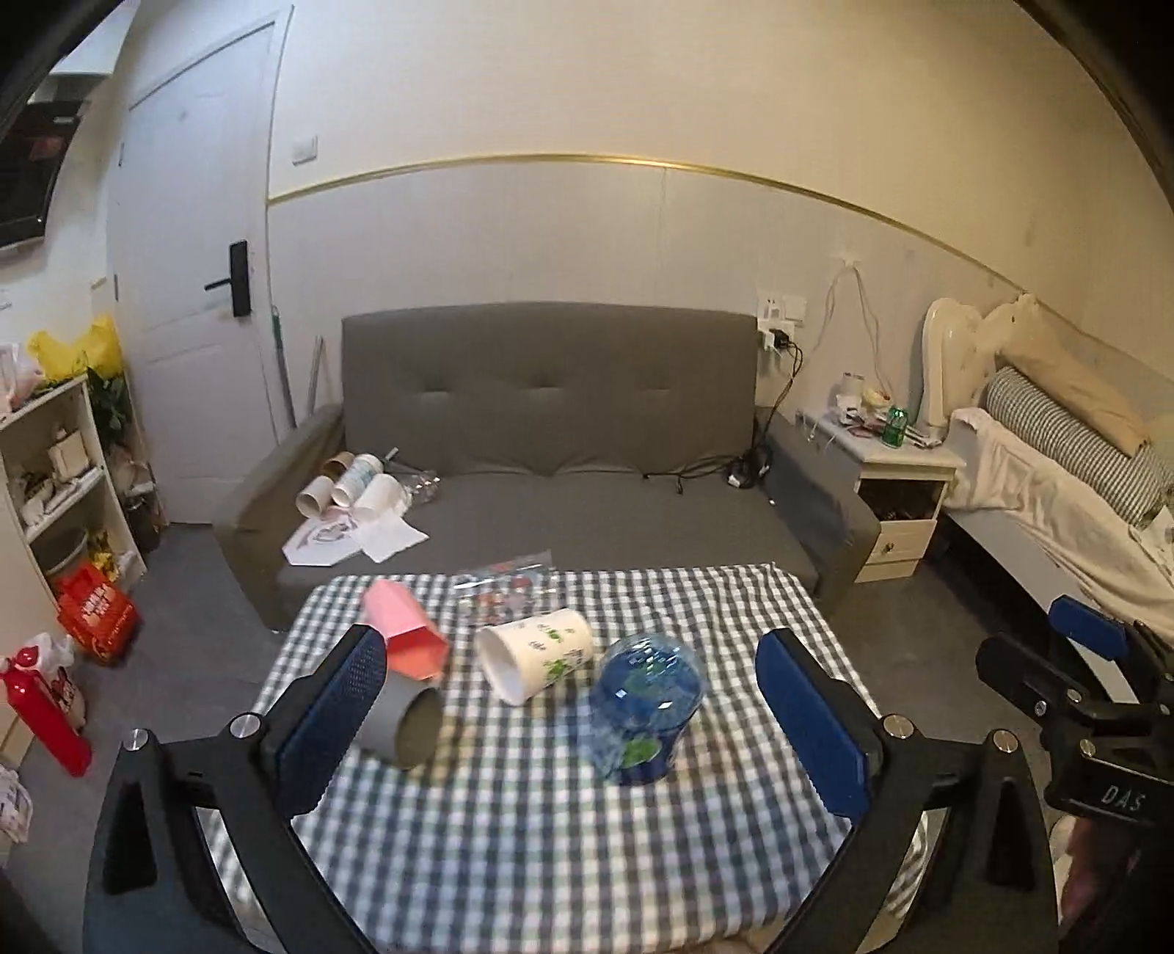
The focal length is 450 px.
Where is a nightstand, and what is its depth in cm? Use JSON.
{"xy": [902, 492], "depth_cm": 129.9}
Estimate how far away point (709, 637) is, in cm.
42.2
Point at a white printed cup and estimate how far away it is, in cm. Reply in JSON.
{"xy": [523, 657], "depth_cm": 33.3}
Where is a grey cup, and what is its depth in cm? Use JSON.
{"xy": [393, 713], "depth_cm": 27.0}
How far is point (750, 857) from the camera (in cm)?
22.6
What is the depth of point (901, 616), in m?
1.102
